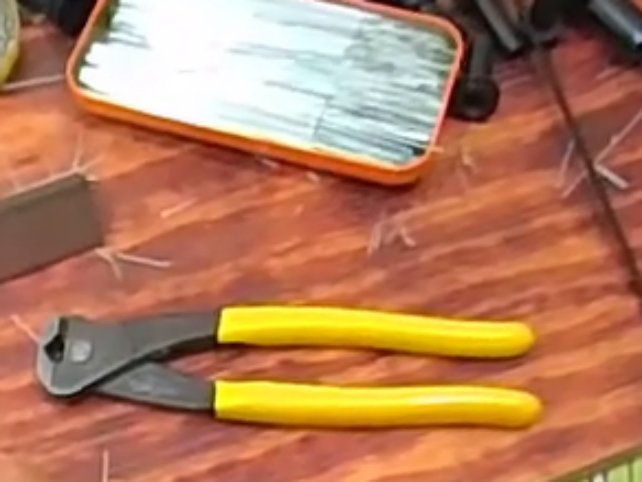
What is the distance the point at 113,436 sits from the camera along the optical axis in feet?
1.414

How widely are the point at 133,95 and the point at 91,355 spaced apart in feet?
0.389

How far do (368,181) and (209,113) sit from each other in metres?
0.069

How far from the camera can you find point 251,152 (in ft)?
1.619

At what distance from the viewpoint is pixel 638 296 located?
0.469 m

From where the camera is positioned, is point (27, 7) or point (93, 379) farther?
point (27, 7)

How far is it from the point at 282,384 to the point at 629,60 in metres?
0.209

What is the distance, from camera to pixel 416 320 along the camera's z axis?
45.3 centimetres

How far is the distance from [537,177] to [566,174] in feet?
0.035

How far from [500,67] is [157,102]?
0.138 metres

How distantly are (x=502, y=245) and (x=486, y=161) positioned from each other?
3.7cm

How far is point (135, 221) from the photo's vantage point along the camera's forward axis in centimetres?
48.0

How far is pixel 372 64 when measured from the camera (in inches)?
19.88

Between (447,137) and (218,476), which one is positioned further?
(447,137)

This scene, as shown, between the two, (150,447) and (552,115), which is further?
(552,115)

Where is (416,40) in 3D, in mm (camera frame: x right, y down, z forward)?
(37, -79, 508)

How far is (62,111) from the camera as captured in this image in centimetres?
50.2

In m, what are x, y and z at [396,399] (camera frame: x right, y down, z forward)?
(0.025, 0.053, 0.433)

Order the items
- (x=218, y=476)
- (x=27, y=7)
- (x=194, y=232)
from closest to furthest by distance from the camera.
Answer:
(x=218, y=476) < (x=194, y=232) < (x=27, y=7)

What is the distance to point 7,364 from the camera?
0.444m

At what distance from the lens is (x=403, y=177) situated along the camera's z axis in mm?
478

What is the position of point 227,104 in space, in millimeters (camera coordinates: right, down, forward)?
(-37, -53, 500)

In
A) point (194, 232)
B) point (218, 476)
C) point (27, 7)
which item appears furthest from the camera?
point (27, 7)
